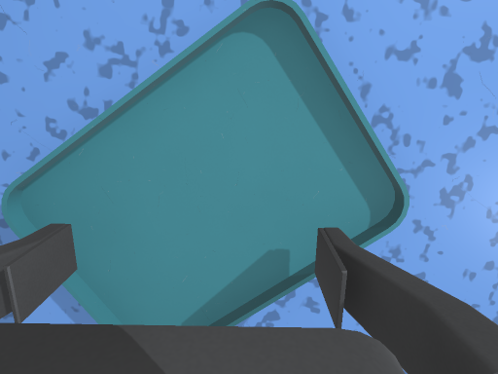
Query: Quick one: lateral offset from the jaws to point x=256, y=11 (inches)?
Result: right: 1.0 in
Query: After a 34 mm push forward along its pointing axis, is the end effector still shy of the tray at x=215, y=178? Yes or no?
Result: no
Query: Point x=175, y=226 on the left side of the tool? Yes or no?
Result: yes
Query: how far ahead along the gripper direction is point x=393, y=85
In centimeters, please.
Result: about 1.9 cm
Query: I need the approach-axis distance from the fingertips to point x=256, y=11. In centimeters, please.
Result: about 1.7 cm
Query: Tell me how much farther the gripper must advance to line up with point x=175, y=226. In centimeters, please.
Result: about 1.5 cm
